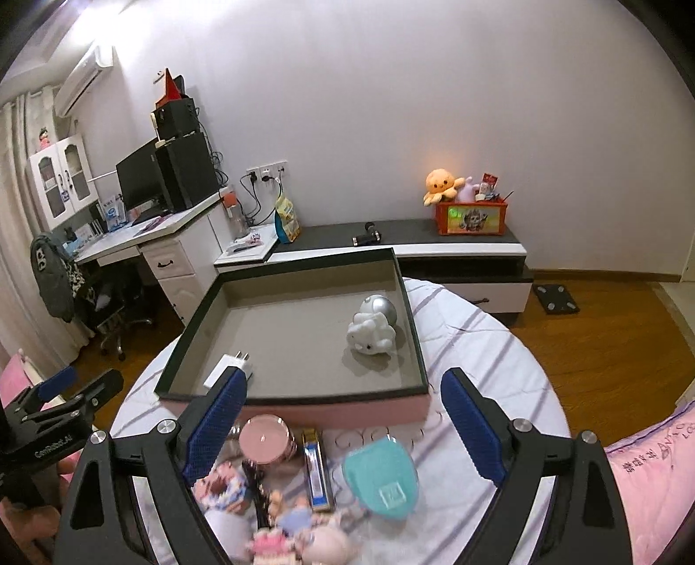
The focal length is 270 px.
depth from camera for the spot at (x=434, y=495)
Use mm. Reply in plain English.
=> Looking through the camera, the spot at (x=434, y=495) is about 160 millimetres away.
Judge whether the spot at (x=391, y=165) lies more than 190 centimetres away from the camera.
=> no
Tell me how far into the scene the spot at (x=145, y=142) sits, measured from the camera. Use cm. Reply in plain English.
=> The estimated depth of the spot at (x=145, y=142) from the camera is 125 centimetres.
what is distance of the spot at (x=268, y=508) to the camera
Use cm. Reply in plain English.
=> From the lens, the spot at (x=268, y=508) is about 16 centimetres away.
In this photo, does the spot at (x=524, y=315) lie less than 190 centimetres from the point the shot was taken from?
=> yes
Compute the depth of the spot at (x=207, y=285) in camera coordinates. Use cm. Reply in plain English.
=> Relative to the camera, the spot at (x=207, y=285) sits at a depth of 120 centimetres.
